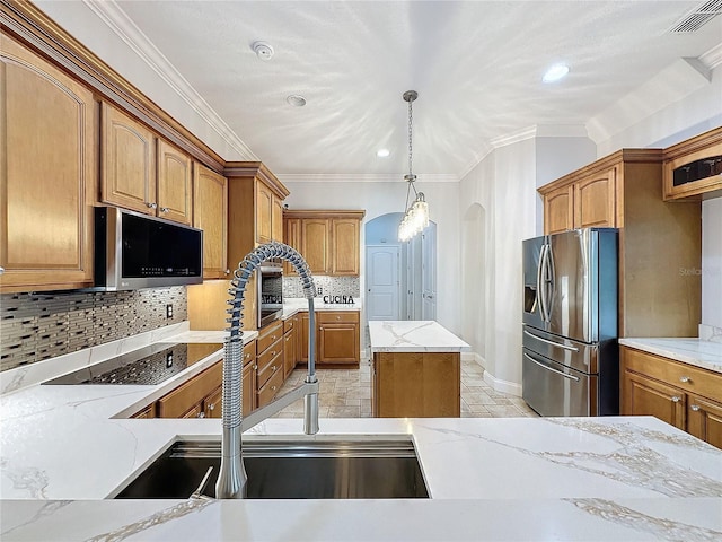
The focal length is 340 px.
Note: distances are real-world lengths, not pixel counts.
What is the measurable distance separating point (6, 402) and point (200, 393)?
817 millimetres

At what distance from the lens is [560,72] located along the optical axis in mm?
2672

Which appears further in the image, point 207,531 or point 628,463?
point 628,463

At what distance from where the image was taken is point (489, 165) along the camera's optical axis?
427cm

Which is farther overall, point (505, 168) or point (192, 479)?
point (505, 168)

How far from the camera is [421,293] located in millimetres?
6391

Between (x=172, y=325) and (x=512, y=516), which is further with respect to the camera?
(x=172, y=325)

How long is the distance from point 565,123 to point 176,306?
4.21 meters

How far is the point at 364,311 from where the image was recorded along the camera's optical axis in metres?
5.65

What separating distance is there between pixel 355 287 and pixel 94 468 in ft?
15.4

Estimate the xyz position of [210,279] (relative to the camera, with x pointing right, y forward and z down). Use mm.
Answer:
(-1248, 2844, 70)

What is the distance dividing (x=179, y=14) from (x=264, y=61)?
0.58 meters

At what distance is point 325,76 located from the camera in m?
2.66

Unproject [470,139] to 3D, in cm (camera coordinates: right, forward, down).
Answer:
(128, 400, -153)

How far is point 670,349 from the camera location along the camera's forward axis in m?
2.22

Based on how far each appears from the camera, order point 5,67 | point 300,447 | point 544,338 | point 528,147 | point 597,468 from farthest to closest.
1. point 528,147
2. point 544,338
3. point 5,67
4. point 300,447
5. point 597,468

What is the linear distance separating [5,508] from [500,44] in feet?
9.90

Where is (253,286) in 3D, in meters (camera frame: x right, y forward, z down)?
(-0.98, 3.12, 0.14)

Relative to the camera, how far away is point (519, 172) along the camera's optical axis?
12.6ft

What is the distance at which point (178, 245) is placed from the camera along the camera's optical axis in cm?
224

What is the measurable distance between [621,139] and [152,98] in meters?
4.16

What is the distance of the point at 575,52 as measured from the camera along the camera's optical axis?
2.42 metres

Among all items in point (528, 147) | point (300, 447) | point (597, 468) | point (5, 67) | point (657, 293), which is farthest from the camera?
point (528, 147)
